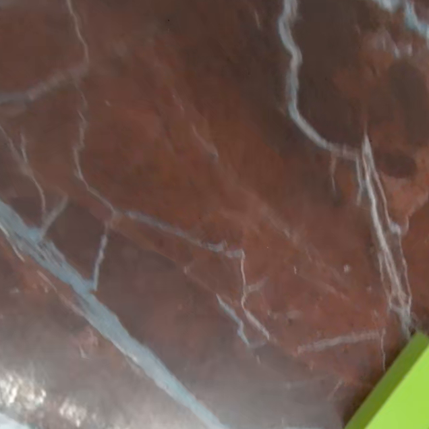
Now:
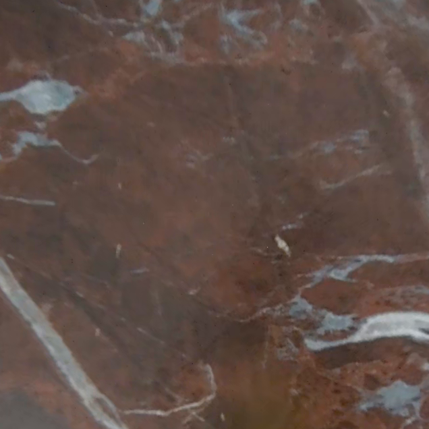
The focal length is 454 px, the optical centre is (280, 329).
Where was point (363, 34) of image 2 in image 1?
out of view
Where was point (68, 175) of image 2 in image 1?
out of view
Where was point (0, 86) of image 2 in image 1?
out of view
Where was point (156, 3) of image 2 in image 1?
out of view
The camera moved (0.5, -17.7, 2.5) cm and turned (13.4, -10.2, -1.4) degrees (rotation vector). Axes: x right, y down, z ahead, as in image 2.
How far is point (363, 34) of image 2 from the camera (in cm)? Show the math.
In image 1: out of view, so can't triangulate
Depth by eye ≈ 10.7 cm
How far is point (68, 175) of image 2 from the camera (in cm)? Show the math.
In image 1: out of view, so can't triangulate
Depth by eye ≈ 10.8 cm
